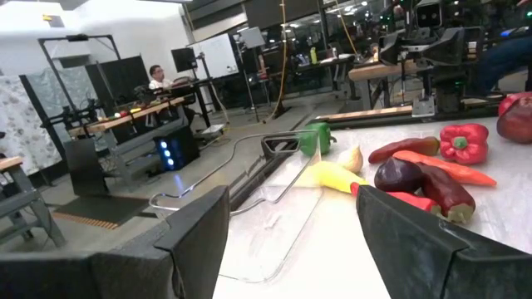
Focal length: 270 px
Please determine the vector pointing from the gripper's fingertips to the pepper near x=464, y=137, with components in mm along the camera axes (x forward, y right, z down).
(323, 307, -43)
From the gripper's fingertips, what is the position of the orange-red carrot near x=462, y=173, in mm? Axes: x forward, y right, z down.
(285, 277, 12)
